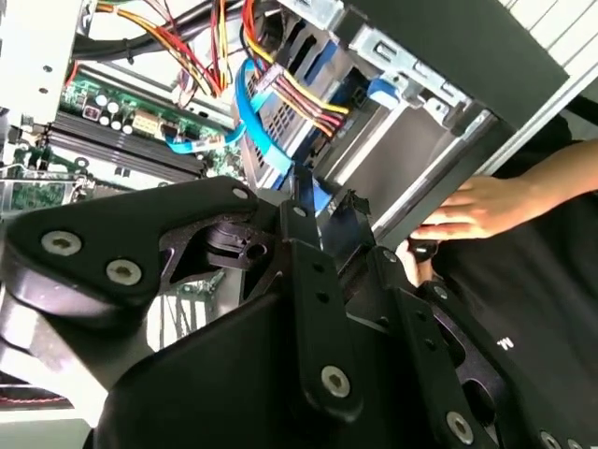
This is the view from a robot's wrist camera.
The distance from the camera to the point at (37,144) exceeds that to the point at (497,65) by 4.6 inches.
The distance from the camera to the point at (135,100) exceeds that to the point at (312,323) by 9.2 inches.
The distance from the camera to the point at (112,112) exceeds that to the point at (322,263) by 8.1 inches.
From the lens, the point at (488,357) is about 3.9 inches away.
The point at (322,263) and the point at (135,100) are 11.1 inches apart.
